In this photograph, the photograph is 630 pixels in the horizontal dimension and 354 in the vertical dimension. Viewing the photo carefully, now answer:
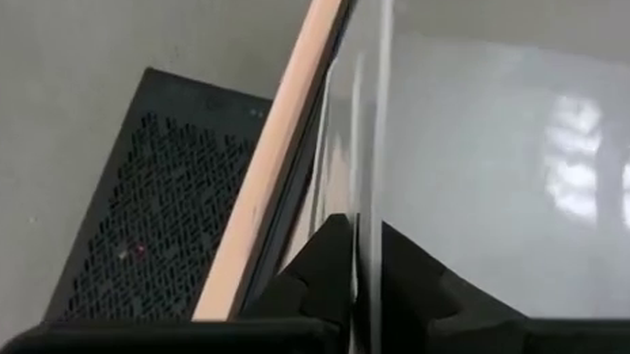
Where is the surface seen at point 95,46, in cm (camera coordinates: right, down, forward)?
(-66.0, -39.2, 129.2)

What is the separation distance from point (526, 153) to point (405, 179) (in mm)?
53

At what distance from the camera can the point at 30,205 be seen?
121.1 cm

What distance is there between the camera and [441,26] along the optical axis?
6.64 inches

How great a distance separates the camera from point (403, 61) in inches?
6.48

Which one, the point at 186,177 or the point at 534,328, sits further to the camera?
the point at 186,177

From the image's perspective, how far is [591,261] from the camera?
0.576ft

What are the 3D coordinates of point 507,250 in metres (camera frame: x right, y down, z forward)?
(0.073, 0.028, 0.170)

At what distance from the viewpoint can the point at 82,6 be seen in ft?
4.355

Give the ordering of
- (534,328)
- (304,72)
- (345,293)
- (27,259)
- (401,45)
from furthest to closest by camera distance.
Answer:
(27,259) → (304,72) → (401,45) → (345,293) → (534,328)

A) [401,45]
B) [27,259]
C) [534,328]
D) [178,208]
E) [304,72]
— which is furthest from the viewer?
[27,259]

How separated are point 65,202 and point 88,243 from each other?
706 mm

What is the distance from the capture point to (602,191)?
178mm

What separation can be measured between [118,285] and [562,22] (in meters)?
0.593

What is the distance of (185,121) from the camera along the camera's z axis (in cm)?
62.7

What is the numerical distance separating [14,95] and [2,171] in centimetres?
23.2

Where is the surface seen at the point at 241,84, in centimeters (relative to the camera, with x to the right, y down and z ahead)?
(-20.9, -26.2, 123.2)

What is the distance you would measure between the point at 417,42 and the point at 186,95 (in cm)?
52.4

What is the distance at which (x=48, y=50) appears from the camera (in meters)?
1.304

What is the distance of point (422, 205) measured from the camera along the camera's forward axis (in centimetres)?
16.2

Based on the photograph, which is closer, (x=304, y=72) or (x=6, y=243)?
(x=304, y=72)

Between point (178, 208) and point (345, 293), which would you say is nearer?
point (345, 293)

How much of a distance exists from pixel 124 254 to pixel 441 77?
549mm
